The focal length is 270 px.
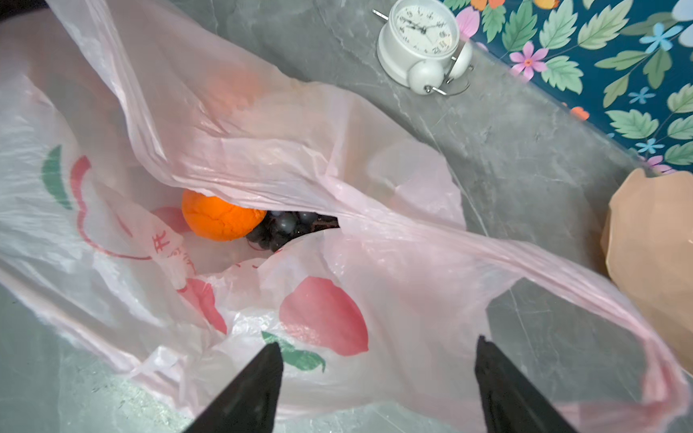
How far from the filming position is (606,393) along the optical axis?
30.5 centimetres

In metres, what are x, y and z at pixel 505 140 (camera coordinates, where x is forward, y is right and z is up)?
(0.379, 0.242, 0.109)

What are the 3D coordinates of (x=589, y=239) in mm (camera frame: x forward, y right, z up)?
(355, 353, -32)

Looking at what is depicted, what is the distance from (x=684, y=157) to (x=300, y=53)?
64.3cm

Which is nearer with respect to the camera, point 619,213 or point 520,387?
point 520,387

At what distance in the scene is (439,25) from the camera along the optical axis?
14.15 inches

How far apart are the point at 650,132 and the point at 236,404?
64.7cm

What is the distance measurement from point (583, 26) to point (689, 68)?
0.148 m

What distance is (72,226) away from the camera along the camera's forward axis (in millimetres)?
141

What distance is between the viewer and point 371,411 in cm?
27.9

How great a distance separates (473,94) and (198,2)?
1.337 feet

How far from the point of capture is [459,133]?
0.373 meters

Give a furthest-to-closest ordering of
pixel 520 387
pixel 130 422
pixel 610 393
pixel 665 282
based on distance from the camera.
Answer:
1. pixel 665 282
2. pixel 610 393
3. pixel 130 422
4. pixel 520 387

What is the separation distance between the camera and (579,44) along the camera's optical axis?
1.175ft

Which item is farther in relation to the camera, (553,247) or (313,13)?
(313,13)

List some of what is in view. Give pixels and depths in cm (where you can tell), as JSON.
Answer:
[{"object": "pink plastic bag", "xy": [350, 156]}, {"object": "peach scalloped dish", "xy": [674, 269], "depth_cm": 34.2}, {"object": "white alarm clock", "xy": [419, 40], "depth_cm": 34.9}]

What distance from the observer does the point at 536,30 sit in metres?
0.376

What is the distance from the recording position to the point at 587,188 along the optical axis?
0.376m
